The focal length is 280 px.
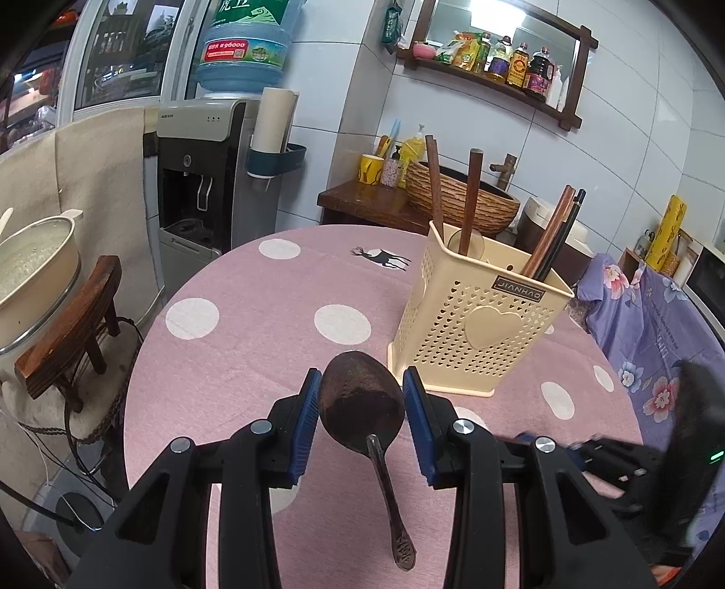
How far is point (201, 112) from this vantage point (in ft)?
1.517

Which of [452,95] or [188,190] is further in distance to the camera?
[452,95]

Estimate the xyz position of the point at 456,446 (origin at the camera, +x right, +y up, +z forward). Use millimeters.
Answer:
(28, -43, 72)

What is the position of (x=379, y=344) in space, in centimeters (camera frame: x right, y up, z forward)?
(2.0, -4.6, 32.1)

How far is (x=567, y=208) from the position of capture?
0.754ft

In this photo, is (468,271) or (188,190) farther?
(188,190)

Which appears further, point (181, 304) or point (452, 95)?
point (452, 95)

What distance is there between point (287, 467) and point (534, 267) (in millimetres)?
280

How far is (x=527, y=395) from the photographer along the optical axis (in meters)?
0.298

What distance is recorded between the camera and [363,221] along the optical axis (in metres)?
0.769

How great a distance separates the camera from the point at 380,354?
0.308 meters

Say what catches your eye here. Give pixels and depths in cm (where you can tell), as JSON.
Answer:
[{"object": "pink dotted table", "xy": [254, 344], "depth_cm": 27.6}, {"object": "water dispenser", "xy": [204, 172]}, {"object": "wooden stool", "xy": [68, 326]}, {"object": "woven basket", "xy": [461, 199]}, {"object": "cream perforated utensil holder", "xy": [480, 326], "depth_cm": 22.4}, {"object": "dark metal spoon", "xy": [362, 403], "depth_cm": 9.8}]

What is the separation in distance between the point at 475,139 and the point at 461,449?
45.35 inches

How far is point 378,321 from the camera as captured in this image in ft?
1.158

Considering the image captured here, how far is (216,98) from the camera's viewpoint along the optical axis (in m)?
0.472

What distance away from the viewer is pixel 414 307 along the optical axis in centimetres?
24.4

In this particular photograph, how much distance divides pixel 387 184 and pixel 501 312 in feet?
2.908

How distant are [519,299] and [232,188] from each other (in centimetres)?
67.5
